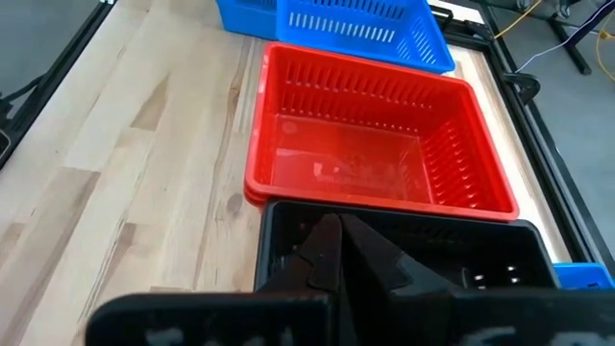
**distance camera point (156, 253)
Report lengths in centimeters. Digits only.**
32.5

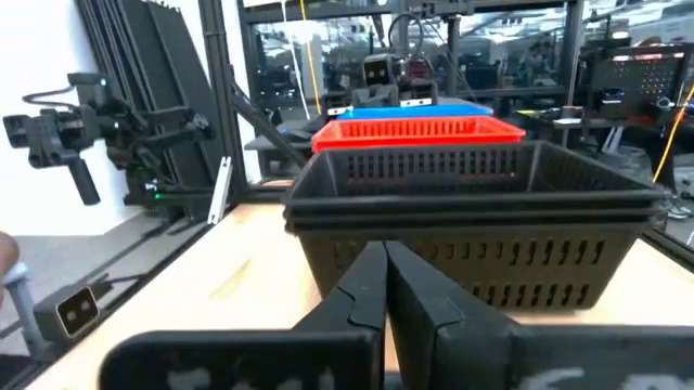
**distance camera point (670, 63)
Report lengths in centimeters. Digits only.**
204.2

